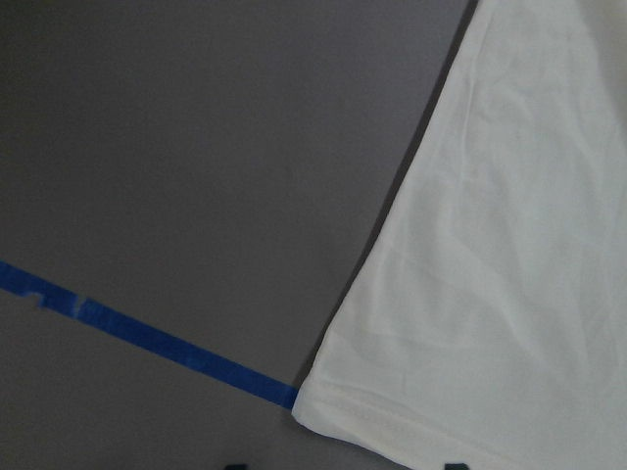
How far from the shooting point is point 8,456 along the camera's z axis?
181 millimetres

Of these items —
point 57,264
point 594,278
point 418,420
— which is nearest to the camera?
point 57,264

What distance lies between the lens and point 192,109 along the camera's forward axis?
0.629 feet

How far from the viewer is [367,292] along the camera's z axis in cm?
21.3

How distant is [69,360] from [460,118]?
20.3cm

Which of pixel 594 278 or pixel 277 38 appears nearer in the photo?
pixel 277 38

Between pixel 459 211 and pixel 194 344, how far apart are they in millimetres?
138

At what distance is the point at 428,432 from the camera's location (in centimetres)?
21.4

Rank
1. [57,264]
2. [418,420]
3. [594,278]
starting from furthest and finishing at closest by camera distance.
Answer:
[594,278]
[418,420]
[57,264]

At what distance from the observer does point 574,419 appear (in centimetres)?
23.4

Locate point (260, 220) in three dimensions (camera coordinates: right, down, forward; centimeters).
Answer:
(-2.4, -0.7, 20.1)

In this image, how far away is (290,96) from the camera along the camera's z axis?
0.199m

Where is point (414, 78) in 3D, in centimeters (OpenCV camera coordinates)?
(4.7, -7.4, 21.1)

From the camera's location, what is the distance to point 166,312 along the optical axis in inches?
7.69

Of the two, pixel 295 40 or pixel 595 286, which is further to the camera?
pixel 595 286

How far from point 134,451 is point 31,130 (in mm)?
138

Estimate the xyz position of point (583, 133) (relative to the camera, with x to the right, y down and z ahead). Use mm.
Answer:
(136, -52, 229)

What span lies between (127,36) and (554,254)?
0.222m

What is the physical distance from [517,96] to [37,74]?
21.2cm

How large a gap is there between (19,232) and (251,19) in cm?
12.9

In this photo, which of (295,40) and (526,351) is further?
(526,351)

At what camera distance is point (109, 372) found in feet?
0.625

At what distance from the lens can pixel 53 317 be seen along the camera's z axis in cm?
18.5
